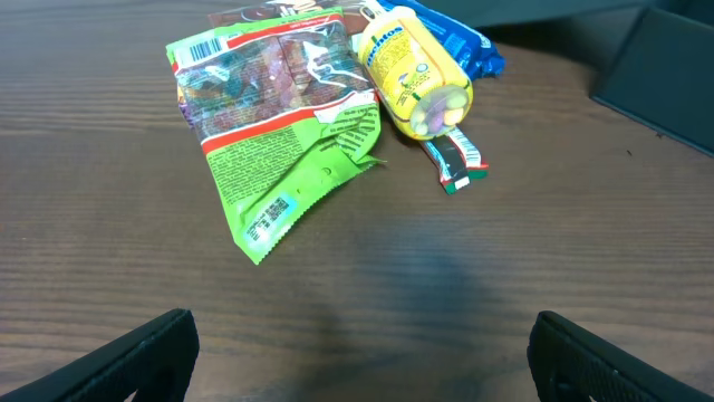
Quick check: width of the green snack packet at x=276, y=88, in cm? Leave out the unit. 12.4
Compute the depth of the blue packet at x=466, y=45 in camera coordinates. Measure in cm. Leave out the unit. 30.8
How far away does the green snack packet at x=276, y=88 sit from the point where this was shot, in cm? Leave out the unit. 25.8
